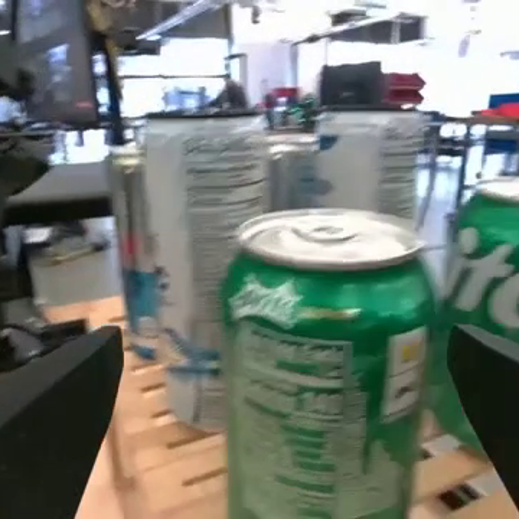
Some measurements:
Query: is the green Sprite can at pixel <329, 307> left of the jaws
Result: no
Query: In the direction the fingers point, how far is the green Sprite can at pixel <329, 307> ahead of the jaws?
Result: 1.0 centimetres
